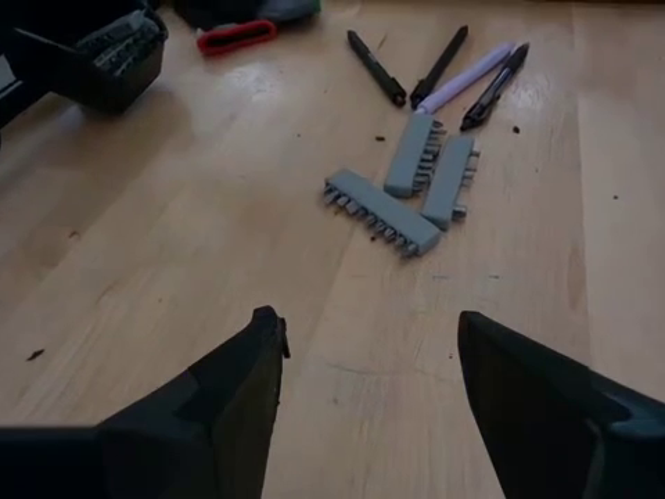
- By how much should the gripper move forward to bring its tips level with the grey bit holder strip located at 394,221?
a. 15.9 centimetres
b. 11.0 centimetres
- a
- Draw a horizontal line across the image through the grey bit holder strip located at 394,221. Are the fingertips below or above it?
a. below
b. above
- a
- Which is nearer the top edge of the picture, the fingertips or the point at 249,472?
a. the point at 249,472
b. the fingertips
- b
